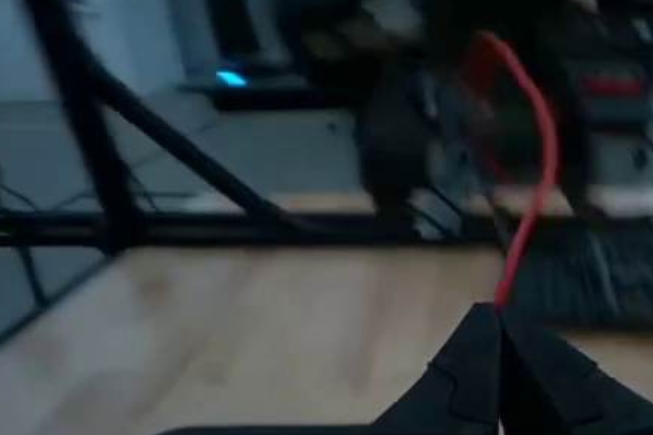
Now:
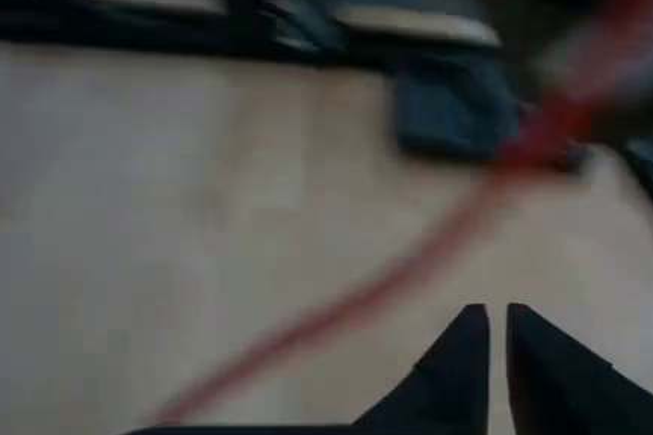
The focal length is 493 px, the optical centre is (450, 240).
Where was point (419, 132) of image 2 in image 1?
[527, 302]
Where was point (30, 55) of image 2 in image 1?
[251, 255]
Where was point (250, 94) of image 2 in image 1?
[394, 274]
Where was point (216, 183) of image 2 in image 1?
[363, 351]
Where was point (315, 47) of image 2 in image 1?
[445, 232]
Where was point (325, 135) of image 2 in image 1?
[449, 307]
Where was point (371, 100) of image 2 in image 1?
[489, 274]
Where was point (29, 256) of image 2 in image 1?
[234, 408]
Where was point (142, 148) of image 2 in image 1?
[314, 323]
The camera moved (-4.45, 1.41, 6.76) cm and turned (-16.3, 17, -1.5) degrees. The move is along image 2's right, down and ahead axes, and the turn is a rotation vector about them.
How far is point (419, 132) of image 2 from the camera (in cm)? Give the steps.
Same point in image 1: (527, 302)
Lens distortion: small
Without the rotation = (527, 302) rotated by (16.3, -17, 1.5) degrees = (379, 160)
Disparity in x = 379 − 419 = -40 px
Pixels from centre = 379 − 450 = -71 px
Depth = (focal length × move right − pixels from centre × move ahead) ÷ disparity = (493 × (-4.45) − (-71) × 6.76) ÷ (-40) = (-2193.85 − (-479.96)) ÷ (-40) = -1713.89 ÷ (-40) = 42.8 cm
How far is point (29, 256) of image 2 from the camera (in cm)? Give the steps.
Same point in image 1: (234, 408)
Lens distortion: too large to triangulate
Depth ≈ 28.9 cm
